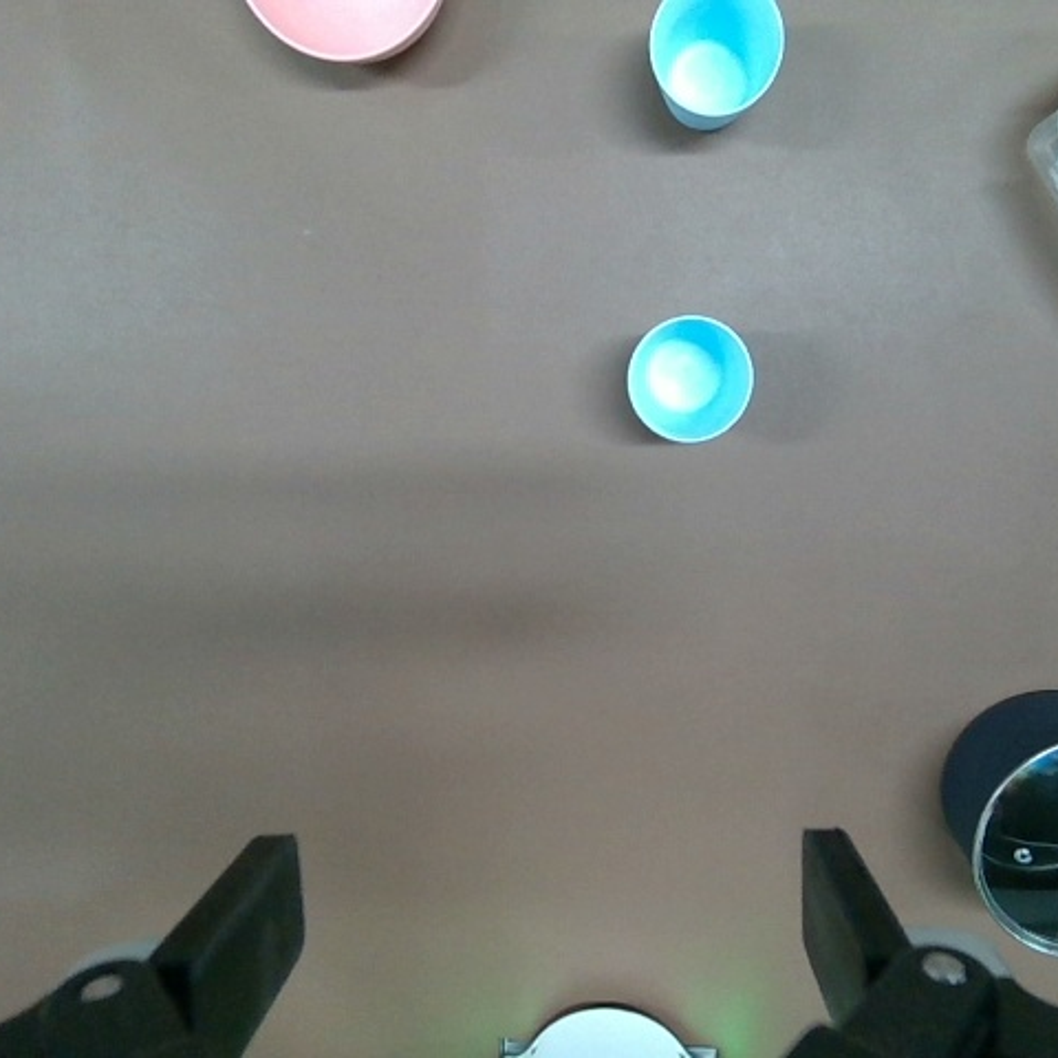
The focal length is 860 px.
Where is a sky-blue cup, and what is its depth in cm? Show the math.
Location: (717, 49)
Endpoints: (653, 66), (779, 66)
Size in pixels = 779 - 653 = 126 px
Real size ≈ 7.5 cm
Depth = focal length * real size / size in pixels = 860 * 7.5 / 126 = 51.2 cm
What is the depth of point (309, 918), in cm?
71.3
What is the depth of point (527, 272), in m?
0.591
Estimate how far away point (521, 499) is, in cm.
62.6
